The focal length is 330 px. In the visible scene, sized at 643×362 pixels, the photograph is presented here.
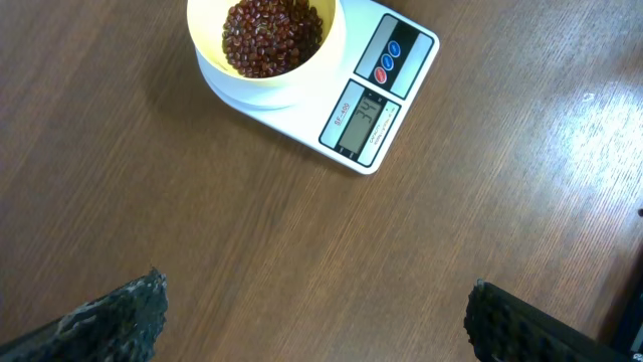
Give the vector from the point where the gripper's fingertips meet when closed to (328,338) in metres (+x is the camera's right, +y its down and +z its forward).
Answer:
(0.006, 0.115, 0.214)

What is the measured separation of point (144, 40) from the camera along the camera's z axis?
0.35 meters

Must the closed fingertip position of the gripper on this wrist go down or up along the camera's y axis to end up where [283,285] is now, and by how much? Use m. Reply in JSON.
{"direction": "down", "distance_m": 0.067}

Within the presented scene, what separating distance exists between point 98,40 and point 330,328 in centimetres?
39.0

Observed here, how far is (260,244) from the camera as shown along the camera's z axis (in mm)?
322

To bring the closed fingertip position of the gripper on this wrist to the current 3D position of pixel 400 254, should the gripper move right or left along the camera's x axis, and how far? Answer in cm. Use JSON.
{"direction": "right", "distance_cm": 7.5}

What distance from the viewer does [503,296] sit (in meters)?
0.08

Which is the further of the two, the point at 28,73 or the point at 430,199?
the point at 28,73

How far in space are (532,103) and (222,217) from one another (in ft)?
1.07

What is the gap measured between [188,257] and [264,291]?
84 mm

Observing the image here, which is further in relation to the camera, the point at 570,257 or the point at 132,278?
the point at 132,278

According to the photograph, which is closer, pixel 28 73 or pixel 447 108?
pixel 447 108

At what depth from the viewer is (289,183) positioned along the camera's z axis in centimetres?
32.5

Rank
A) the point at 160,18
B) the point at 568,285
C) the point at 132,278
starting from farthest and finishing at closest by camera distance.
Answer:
the point at 160,18 → the point at 132,278 → the point at 568,285

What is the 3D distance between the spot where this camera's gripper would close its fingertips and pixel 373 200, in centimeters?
22.9

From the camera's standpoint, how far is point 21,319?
332 mm

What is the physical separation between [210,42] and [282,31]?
0.06 metres

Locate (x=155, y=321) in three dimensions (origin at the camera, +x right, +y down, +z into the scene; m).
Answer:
(-0.046, 0.039, 0.090)

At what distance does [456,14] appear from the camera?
1.078 feet

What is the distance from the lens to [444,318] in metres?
0.30

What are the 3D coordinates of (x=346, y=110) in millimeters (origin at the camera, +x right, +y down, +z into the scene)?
(22, -67, 306)

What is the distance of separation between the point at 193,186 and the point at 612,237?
0.41m

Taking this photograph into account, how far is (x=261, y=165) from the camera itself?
32.9cm

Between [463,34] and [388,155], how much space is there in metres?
0.14

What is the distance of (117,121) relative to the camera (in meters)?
0.34

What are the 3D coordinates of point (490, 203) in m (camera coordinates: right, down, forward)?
(0.161, 0.021, 0.310)

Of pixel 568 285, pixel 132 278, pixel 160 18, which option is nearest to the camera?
pixel 568 285
